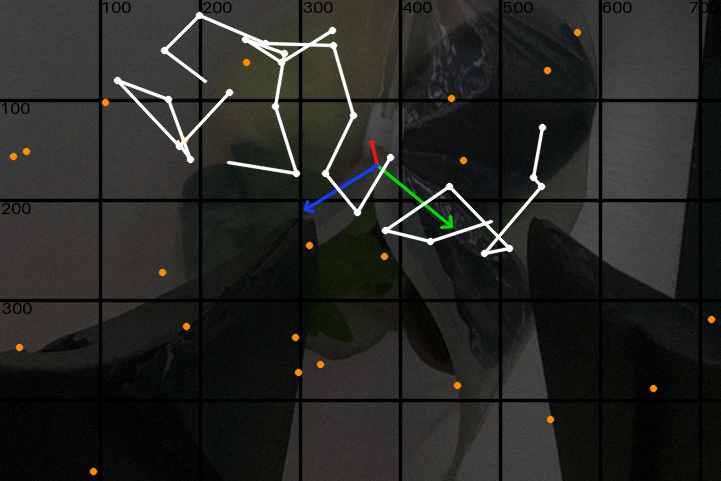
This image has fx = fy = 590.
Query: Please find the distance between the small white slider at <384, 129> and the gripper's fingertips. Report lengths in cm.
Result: Looks like 2.8cm.
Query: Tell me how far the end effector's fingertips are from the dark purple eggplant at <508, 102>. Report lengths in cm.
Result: Distance is 5.4cm.
